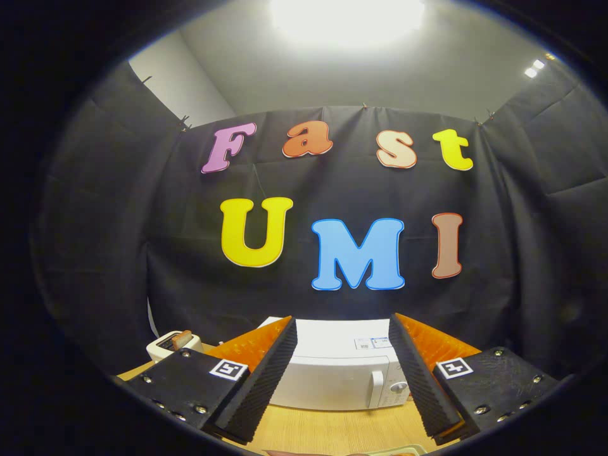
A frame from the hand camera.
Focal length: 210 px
distance from camera to the slim vertical handle at column 378, row 384 (inches): 11
pixel column 242, row 243 camera depth (inches): 30
nearer the camera, pixel column 268, row 287 or the microwave at column 342, row 373: microwave at column 342, row 373
pixel column 496, row 253 z distance from camera (inches): 22
